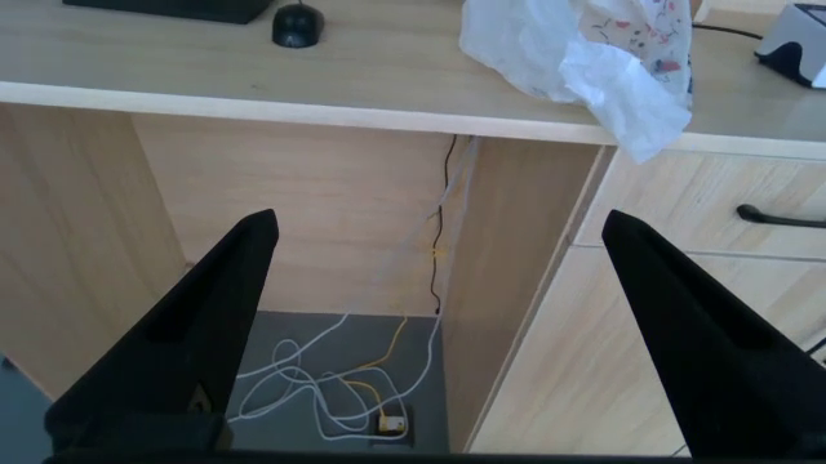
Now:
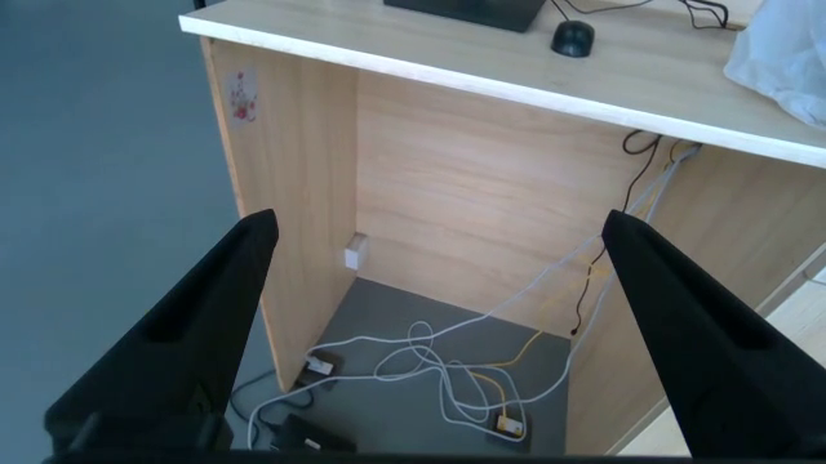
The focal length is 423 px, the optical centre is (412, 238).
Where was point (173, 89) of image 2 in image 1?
out of view
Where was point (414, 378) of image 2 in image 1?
[285, 404]
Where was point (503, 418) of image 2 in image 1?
[384, 418]
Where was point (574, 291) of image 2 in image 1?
[428, 274]
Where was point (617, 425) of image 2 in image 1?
[474, 404]
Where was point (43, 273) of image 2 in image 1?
out of view
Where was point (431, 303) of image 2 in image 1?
[294, 317]
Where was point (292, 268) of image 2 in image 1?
[89, 330]
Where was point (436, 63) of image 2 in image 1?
[94, 83]
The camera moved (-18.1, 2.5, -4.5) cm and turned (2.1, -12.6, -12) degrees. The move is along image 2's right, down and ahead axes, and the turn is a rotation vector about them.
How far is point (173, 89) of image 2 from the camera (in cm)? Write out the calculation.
Same point in image 1: out of view, so can't triangulate
Depth ~ 204.5 cm
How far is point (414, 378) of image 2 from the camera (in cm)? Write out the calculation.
Same point in image 1: (285, 404)
Lens distortion: small
Without the rotation = (285, 404) rotated by (-2.1, 12.6, 12) degrees = (348, 394)
Shift in x = 348 - 414 = -66 px
Pixels from centre = 348 - 412 = -64 px
Depth = (focal length * move right - pixels from centre * move ahead) / shift = (423 * (-18.1) - (-64) * (-4.5)) / (-66) = (-7656.3 - 288) / (-66) = -7944.3 / (-66) = 120.4 cm
